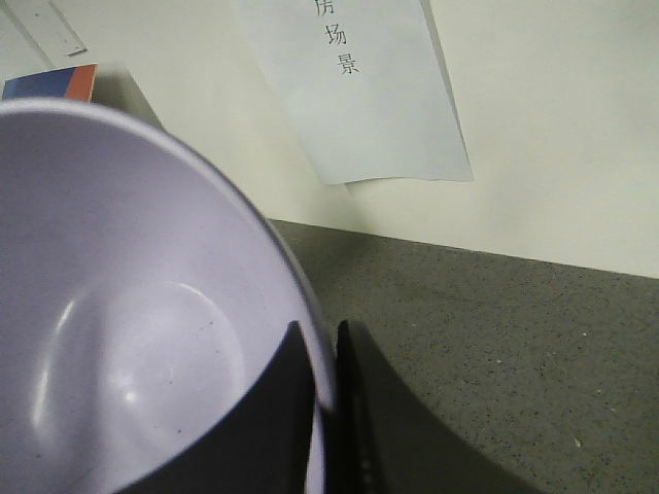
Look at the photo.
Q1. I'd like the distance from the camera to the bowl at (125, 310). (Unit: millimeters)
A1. 161

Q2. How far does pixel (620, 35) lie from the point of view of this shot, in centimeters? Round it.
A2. 37

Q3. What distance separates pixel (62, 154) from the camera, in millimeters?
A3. 125

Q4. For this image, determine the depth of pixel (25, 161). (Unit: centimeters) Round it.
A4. 13

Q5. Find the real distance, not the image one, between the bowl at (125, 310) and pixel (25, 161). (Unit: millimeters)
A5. 55

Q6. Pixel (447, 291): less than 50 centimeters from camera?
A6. no

